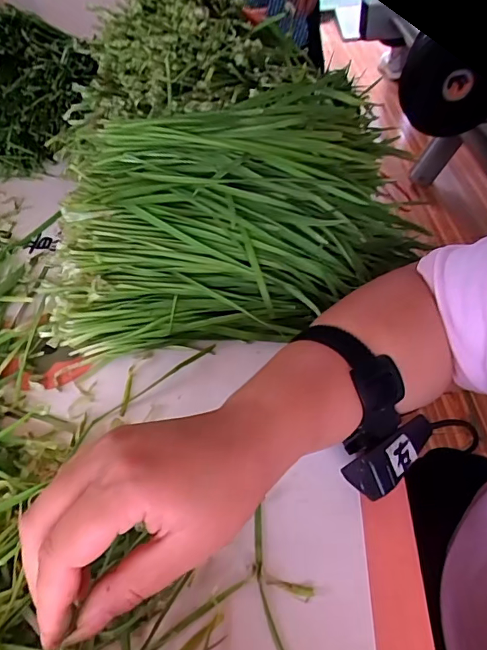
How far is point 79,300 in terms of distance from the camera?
42.2 centimetres

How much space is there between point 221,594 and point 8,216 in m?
0.519

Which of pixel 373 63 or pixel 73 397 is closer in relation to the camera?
pixel 73 397

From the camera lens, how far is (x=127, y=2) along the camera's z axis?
48.8 centimetres

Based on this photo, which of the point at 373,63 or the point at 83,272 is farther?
the point at 373,63

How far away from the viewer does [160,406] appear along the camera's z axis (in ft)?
1.315

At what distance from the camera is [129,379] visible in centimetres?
41.6

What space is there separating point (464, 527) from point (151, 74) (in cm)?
55.6

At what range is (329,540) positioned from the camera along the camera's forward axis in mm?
317

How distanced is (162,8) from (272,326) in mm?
336

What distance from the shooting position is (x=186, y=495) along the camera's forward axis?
0.707 feet

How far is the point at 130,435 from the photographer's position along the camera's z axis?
233 millimetres

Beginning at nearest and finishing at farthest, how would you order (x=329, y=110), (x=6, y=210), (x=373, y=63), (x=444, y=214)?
(x=329, y=110)
(x=6, y=210)
(x=444, y=214)
(x=373, y=63)

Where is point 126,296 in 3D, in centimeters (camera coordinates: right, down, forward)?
(-10.5, -2.5, 42.3)

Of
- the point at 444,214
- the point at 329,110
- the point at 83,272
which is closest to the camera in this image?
the point at 83,272

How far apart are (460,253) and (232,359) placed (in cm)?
20.7

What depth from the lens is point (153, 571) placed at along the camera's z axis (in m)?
0.219

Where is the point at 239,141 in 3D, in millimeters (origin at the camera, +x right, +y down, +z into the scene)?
(-4, -166, 430)

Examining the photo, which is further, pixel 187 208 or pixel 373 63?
pixel 373 63

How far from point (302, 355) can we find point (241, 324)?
0.389 feet

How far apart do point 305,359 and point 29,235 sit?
1.372 feet

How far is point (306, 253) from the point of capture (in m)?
0.430

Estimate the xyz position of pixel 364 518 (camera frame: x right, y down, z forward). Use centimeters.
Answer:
(8.2, 13.1, 32.0)
